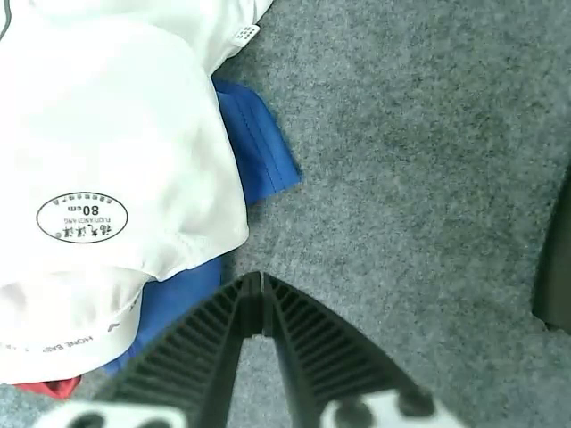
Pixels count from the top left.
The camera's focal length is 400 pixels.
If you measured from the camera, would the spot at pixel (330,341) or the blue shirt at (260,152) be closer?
The spot at pixel (330,341) sits closer.

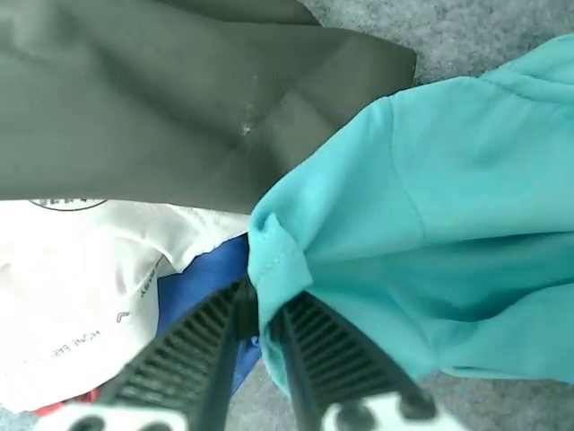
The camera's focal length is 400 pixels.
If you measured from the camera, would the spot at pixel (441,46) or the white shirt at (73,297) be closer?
The white shirt at (73,297) sits closer.

